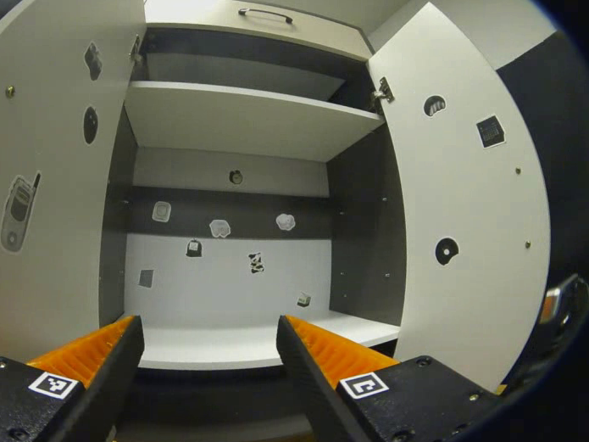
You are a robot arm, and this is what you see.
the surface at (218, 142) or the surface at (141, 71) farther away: The surface at (218, 142)
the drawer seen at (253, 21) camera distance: 41 cm
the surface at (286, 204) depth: 64 cm
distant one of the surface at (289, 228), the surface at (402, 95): The surface at (289, 228)
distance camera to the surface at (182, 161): 56 cm
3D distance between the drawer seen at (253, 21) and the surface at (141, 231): 57 cm
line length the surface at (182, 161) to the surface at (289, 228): 30 cm
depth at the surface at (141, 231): 51 cm
